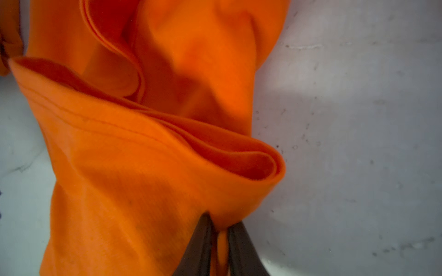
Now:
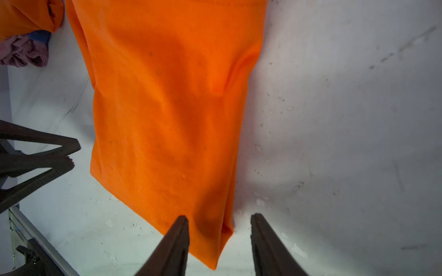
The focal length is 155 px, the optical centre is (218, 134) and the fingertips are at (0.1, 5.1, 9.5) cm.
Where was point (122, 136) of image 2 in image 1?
[88, 263]
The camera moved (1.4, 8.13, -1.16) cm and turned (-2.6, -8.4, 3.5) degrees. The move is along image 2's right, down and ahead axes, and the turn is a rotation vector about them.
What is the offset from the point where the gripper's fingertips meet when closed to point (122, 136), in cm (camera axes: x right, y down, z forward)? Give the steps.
In image 1: (88, 263)
Lens distortion: small
With the camera's turn undone = (88, 263) rotated by (2.6, 8.4, -3.5) degrees = (133, 246)
Parallax in y = 246 - 136 = 110 px
Pixels from centre = 246 - 134 = 112 px
Depth = (focal length × move down - pixels from centre × move ahead) / parallax = (155 × 8.13 - 112 × (-1.16)) / 110 = (1260.15 - (-129.92)) / 110 = 1390.07 / 110 = 12.6 cm
Right of the camera = (x - centre x) × depth / focal length = (122 - 218) × 12.6 / 155 = -7.8 cm
Down from the camera = (y - centre y) × depth / focal length = (136 - 134) × 12.6 / 155 = 0.2 cm
From the fingertips = (right, down, depth) - fingertips = (-7.8, 0.2, 12.6) - (0.1, 5.1, 9.5) = (-7.9, -4.9, 3.1) cm
Is that point where the fingertips would close? no
